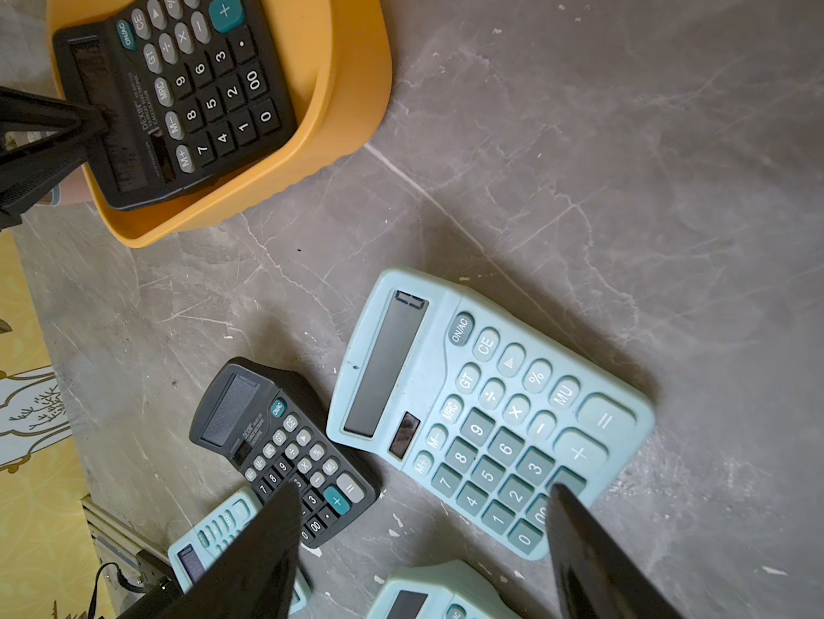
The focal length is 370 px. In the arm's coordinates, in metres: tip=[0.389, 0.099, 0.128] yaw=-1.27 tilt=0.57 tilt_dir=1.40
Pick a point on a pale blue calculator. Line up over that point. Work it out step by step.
Pale blue calculator: at (485, 410)
Going straight down, the gripper lands at: (522, 360)
Offset right in the image ≈ -0.018 m
Offset up in the image ≈ -0.030 m
Image right, in the arm's axes = (cos(yaw), sin(yaw)) = (cos(-1.27), sin(-1.27)) = (0.296, -0.955)
Image up, in the arm's axes = (-sin(yaw), cos(yaw)) = (0.955, 0.296)
Move = offset right · image right + offset up · image up = -0.018 · (0.296, -0.955) + (-0.030) · (0.955, 0.296) = (-0.034, 0.008) m
Goal = tip + move = (0.389, 0.099) + (-0.034, 0.008) = (0.355, 0.107) m
Length of the move = √((-0.034)² + 0.008²) = 0.035 m
Lined up before moving (within 0.02 m)? 0.035 ≥ 0.02, so no
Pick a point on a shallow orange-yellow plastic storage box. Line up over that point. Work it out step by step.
Shallow orange-yellow plastic storage box: at (342, 33)
Going straight down, the gripper lands at: (522, 360)
Offset right in the image ≈ -0.077 m
Offset up in the image ≈ 0.137 m
Image right, in the arm's axes = (cos(yaw), sin(yaw)) = (cos(-1.27), sin(-1.27)) = (0.296, -0.955)
Image up, in the arm's axes = (-sin(yaw), cos(yaw)) = (0.955, 0.296)
Move = offset right · image right + offset up · image up = -0.077 · (0.296, -0.955) + 0.137 · (0.955, 0.296) = (0.108, 0.114) m
Goal = tip + move = (0.389, 0.099) + (0.108, 0.114) = (0.497, 0.213) m
Length of the move = √(0.108² + 0.114²) = 0.157 m
Lined up before moving (within 0.02 m)? 0.157 ≥ 0.02, so no
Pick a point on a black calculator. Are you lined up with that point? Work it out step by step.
Black calculator: at (178, 69)
Going straight down, the gripper lands at: (522, 360)
Offset right in the image ≈ -0.238 m
Offset up in the image ≈ 0.152 m
Image right, in the arm's axes = (cos(yaw), sin(yaw)) = (cos(-1.27), sin(-1.27)) = (0.296, -0.955)
Image up, in the arm's axes = (-sin(yaw), cos(yaw)) = (0.955, 0.296)
Move = offset right · image right + offset up · image up = -0.238 · (0.296, -0.955) + 0.152 · (0.955, 0.296) = (0.075, 0.272) m
Goal = tip + move = (0.389, 0.099) + (0.075, 0.272) = (0.464, 0.371) m
Length of the move = √(0.075² + 0.272²) = 0.282 m
Lined up (within 0.02 m)? 0.282 ≥ 0.02, so no
